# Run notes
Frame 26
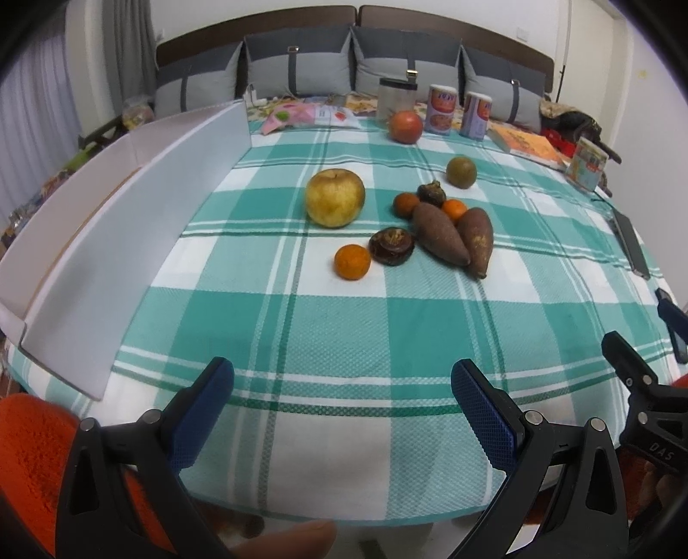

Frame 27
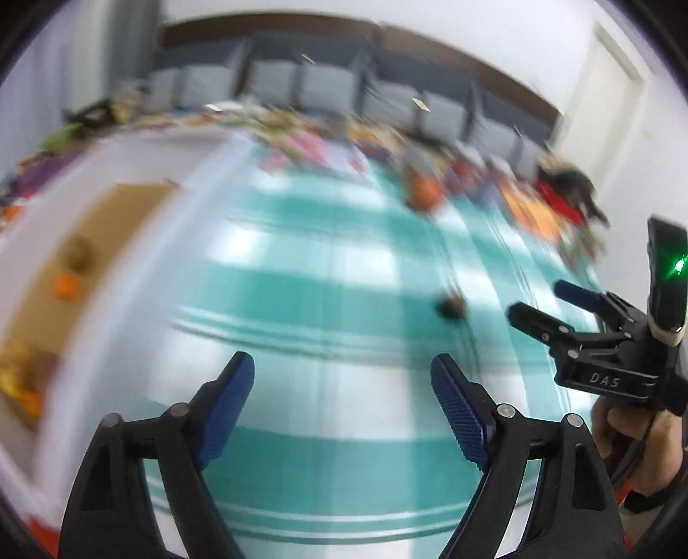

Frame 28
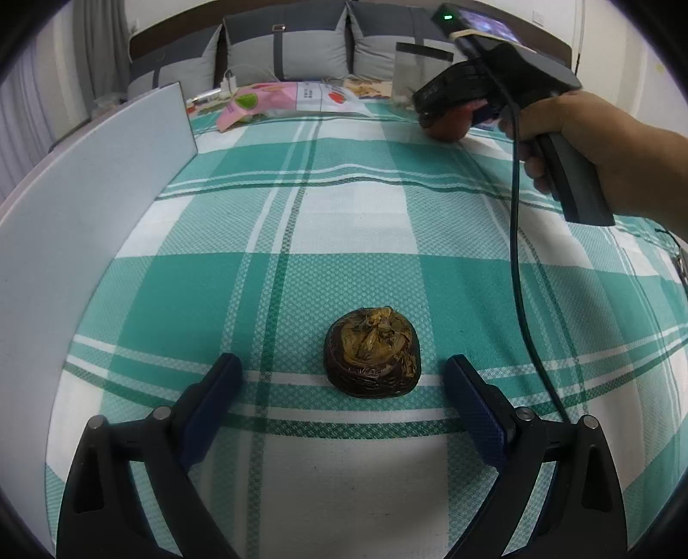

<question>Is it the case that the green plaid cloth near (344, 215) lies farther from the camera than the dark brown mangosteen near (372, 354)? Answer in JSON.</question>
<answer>{"result": true}</answer>
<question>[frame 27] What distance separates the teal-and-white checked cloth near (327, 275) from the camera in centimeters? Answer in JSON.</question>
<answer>{"result_cm": 31.0}</answer>
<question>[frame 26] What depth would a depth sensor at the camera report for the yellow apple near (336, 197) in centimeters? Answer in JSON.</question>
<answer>{"result_cm": 24.8}</answer>
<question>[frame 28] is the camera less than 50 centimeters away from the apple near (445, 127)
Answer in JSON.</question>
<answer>{"result": true}</answer>
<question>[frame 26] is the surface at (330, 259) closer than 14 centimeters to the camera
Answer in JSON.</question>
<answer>{"result": false}</answer>
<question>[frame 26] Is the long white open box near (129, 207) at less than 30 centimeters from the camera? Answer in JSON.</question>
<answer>{"result": true}</answer>
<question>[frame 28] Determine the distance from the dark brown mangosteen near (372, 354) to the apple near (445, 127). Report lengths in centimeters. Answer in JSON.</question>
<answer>{"result_cm": 27.1}</answer>
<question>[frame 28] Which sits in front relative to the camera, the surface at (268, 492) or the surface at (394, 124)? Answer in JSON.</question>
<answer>{"result": "surface at (268, 492)"}</answer>
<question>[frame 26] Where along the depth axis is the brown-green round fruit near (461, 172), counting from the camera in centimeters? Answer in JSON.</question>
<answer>{"result_cm": 32.8}</answer>
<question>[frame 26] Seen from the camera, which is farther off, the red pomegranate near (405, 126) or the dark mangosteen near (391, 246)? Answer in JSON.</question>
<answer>{"result": "red pomegranate"}</answer>
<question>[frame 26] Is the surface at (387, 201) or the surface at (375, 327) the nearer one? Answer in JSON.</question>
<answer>{"result": "surface at (375, 327)"}</answer>
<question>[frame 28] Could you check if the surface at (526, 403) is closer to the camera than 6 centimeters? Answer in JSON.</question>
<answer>{"result": false}</answer>
